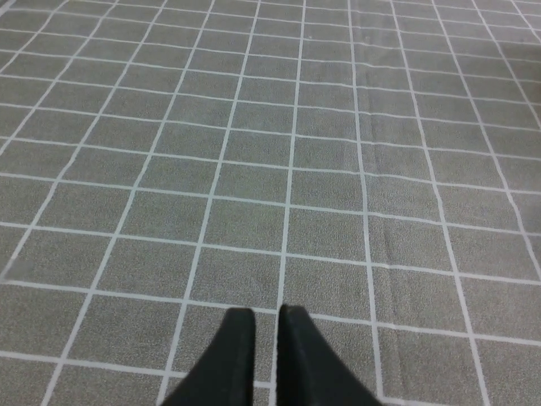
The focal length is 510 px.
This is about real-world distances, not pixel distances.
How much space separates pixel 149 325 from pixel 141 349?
0.014 m

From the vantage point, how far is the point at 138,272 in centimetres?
27.1

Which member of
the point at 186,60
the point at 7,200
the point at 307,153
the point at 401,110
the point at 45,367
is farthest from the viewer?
the point at 186,60

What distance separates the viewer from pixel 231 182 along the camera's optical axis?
33.2cm

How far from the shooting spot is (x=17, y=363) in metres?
0.227

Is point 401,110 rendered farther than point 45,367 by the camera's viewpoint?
Yes

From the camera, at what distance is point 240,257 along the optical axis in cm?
28.5

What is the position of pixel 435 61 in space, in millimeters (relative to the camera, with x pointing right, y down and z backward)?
(153, -132, -484)

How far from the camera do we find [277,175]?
1.122 feet

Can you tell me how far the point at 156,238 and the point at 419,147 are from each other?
8.05 inches

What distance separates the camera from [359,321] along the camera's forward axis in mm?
261

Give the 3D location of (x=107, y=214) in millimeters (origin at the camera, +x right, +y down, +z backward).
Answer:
(-98, 7, -302)

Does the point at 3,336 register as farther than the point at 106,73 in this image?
No

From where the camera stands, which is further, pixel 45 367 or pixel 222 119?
pixel 222 119

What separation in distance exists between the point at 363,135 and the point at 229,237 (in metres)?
0.148

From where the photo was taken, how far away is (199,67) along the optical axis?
0.441 m

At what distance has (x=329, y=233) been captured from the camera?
0.306 m

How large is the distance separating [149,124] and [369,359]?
229mm

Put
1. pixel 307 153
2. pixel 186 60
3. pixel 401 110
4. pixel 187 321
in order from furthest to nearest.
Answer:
pixel 186 60 > pixel 401 110 > pixel 307 153 > pixel 187 321

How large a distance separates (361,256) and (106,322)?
14.4cm

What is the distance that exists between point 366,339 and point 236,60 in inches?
11.50

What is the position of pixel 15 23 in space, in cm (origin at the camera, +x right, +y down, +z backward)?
(-24.1, -17.0, -47.6)

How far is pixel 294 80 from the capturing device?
437 millimetres
